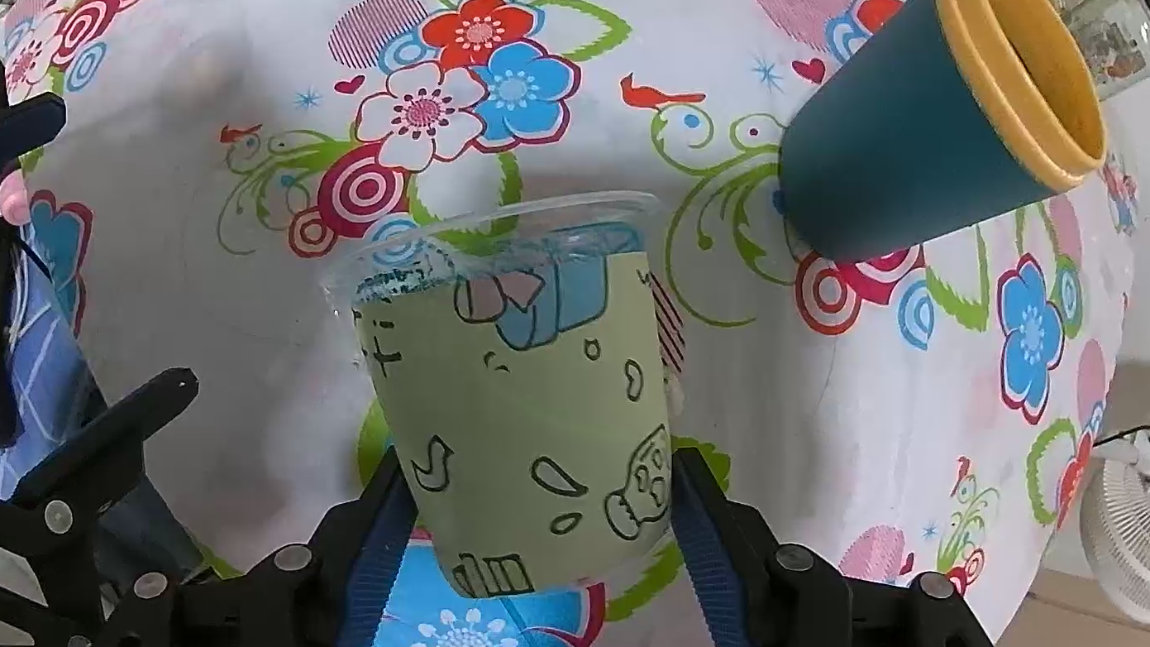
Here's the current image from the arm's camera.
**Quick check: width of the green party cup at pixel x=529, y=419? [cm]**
5.4 cm

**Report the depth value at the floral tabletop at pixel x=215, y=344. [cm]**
13.9 cm

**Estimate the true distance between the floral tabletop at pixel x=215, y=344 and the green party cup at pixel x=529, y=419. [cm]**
11.8 cm

